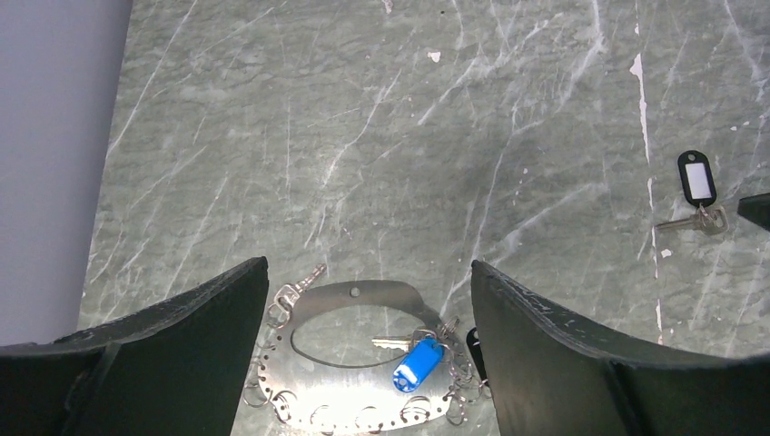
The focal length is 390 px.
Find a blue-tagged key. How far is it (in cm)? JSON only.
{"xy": [423, 358], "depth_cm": 31.0}
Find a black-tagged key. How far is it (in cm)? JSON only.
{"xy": [696, 176], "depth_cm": 31.7}
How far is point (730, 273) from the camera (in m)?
0.304
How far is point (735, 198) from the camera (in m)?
0.314
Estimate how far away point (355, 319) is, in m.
0.331
